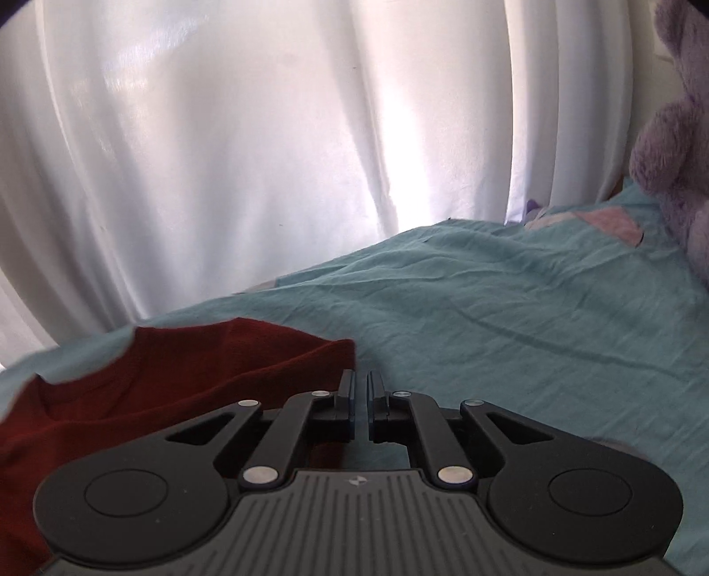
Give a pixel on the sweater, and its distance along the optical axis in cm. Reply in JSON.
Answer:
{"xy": [177, 381], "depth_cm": 21.7}

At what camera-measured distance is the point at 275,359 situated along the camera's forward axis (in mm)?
207

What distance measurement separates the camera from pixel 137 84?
200 millimetres

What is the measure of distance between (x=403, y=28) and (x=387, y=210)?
21.0cm

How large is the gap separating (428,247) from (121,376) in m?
0.297

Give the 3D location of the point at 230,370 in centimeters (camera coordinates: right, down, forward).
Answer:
(-8.6, 4.4, 20.8)

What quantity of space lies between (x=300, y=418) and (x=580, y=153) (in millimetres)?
506

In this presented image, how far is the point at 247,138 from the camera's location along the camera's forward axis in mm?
281

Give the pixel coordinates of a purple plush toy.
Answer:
(678, 146)

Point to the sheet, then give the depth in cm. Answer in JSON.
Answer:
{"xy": [509, 318], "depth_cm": 20.1}

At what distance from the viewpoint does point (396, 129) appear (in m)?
0.308

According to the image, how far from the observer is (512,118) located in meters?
0.307

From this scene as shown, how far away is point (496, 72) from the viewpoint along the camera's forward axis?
0.268 meters

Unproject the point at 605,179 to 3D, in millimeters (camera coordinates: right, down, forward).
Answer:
(398, -202, 390)

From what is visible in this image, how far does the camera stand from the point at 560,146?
351mm

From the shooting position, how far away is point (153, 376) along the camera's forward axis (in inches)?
8.88

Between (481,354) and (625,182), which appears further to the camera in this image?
(625,182)

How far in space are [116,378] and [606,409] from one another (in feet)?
1.184

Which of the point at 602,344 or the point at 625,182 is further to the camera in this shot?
the point at 625,182

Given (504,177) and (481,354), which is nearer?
(481,354)
